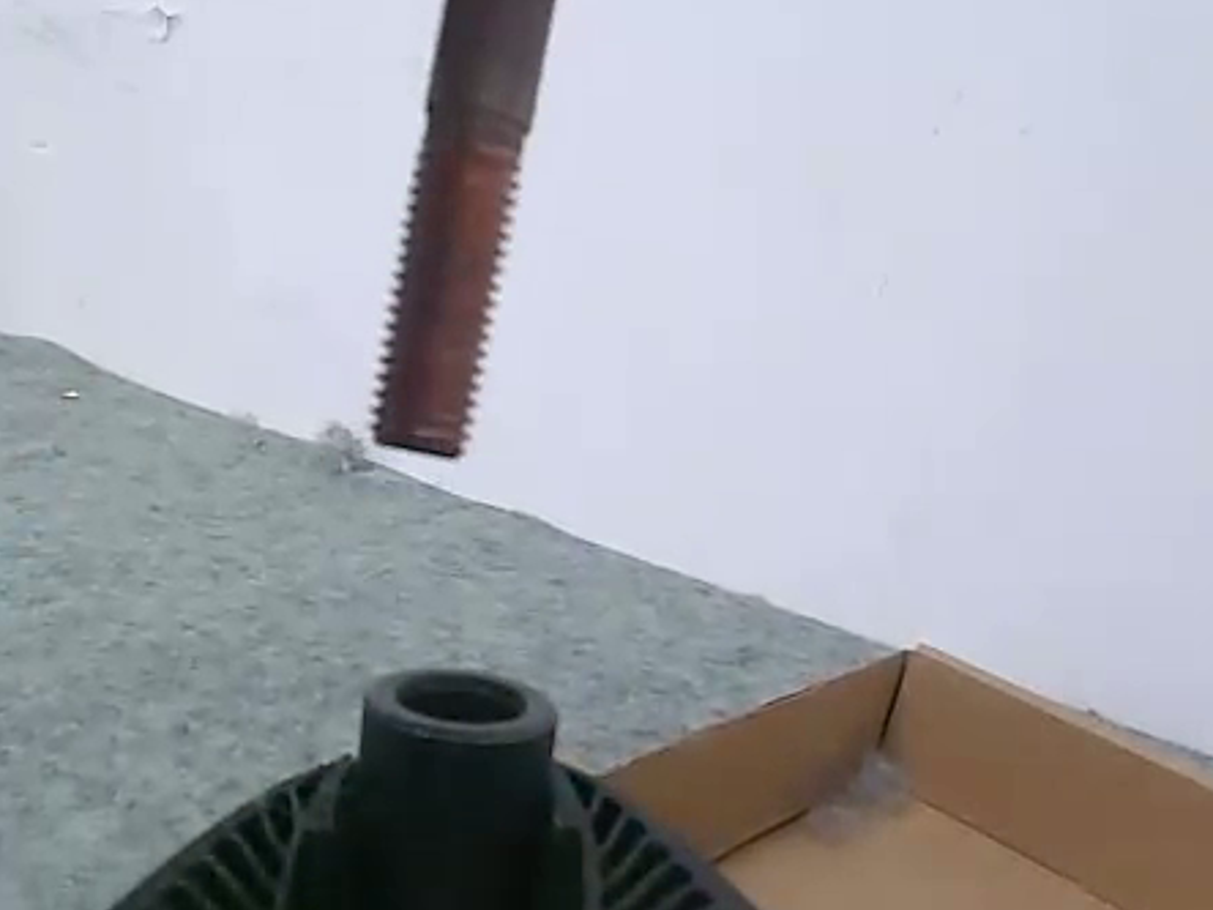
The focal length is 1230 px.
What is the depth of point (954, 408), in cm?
44.2
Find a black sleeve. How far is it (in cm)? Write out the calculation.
Pixel: (443, 870)
Edge pixels: (343, 872), (556, 880)
Size in the image = √((556 − 343)² + (880 − 872)²) = 213 px
Physical size ≈ 2.0 cm
Distance = focal length × physical size ÷ size in the image = 1230 × 2.0 ÷ 213 = 11.5 cm
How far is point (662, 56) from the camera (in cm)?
46.9
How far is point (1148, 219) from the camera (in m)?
0.40
